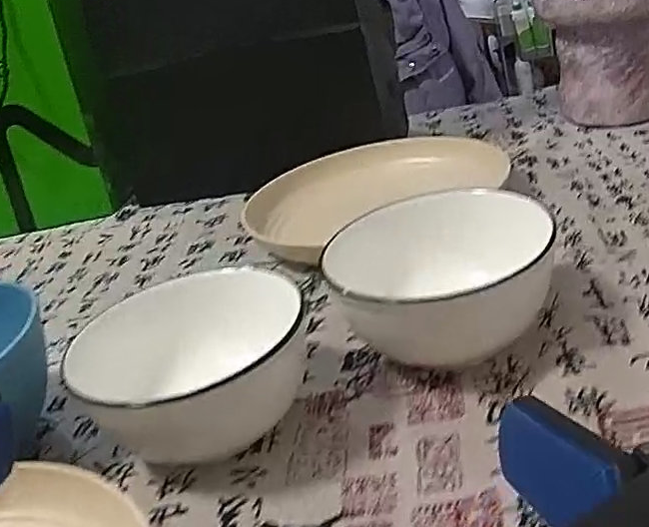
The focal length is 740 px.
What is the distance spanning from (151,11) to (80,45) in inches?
4.10

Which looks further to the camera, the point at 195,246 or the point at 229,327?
the point at 195,246

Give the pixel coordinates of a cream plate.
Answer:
(373, 191)

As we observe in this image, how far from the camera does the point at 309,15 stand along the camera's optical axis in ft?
1.97

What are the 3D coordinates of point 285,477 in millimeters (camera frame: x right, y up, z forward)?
(-16, -95, 320)

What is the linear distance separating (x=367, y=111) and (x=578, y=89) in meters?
0.20

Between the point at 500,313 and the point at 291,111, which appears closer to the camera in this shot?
the point at 500,313

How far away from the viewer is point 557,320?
37.8 cm

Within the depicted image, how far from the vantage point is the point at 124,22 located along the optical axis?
2.105 feet

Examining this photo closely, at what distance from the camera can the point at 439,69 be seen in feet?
4.19

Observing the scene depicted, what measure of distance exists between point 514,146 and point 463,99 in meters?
0.71

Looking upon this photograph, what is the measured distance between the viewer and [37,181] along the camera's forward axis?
72.2 centimetres

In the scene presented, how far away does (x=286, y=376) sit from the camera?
1.048 ft

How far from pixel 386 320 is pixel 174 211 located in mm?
409

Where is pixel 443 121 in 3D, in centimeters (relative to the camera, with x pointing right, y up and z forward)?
(12.5, 14.6, 75.7)

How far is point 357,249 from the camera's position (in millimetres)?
397

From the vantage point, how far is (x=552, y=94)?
736mm

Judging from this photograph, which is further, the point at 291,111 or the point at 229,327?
the point at 291,111
